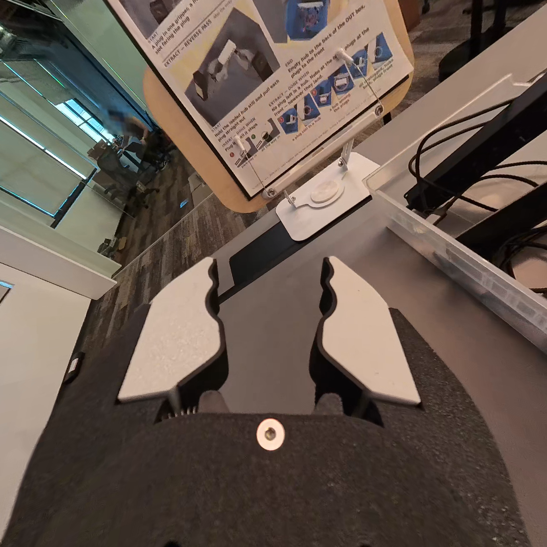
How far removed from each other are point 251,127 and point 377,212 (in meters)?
0.254

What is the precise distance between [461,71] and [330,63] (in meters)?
0.389

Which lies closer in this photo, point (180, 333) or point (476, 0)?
point (180, 333)

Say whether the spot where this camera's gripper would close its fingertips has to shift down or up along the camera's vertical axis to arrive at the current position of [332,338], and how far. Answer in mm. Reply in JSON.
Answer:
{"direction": "down", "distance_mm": 30}

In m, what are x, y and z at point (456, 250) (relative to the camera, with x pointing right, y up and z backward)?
(0.178, 0.023, -0.223)

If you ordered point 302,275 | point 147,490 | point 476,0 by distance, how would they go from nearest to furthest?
1. point 147,490
2. point 302,275
3. point 476,0

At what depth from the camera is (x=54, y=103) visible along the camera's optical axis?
4918 mm

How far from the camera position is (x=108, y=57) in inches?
193.55

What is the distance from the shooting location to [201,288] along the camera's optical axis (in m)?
0.099

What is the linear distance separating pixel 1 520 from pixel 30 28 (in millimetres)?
6945

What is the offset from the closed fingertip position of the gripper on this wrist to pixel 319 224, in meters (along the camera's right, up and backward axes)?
(0.094, 0.092, -0.324)

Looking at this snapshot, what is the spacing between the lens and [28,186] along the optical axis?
3.290m

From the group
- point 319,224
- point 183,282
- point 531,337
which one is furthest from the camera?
point 319,224

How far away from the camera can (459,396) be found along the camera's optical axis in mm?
61

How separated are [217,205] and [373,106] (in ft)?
7.753

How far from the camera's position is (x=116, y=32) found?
4709 millimetres

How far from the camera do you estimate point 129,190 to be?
3836 mm

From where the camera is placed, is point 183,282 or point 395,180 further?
point 395,180

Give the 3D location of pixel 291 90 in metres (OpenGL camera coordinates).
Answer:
(0.025, 0.257, -0.322)

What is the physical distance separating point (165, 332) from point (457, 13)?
128.31 inches

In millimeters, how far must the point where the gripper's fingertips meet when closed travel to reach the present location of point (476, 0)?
2178

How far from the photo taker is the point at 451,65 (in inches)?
58.34

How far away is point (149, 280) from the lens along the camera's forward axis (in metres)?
2.460

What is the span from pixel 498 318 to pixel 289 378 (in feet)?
0.863

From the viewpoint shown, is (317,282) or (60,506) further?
(317,282)

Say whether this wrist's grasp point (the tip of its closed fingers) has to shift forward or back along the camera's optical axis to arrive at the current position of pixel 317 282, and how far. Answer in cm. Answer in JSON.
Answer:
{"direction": "forward", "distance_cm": 25.7}

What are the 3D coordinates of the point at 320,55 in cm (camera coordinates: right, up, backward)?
(6.3, 29.3, -30.8)
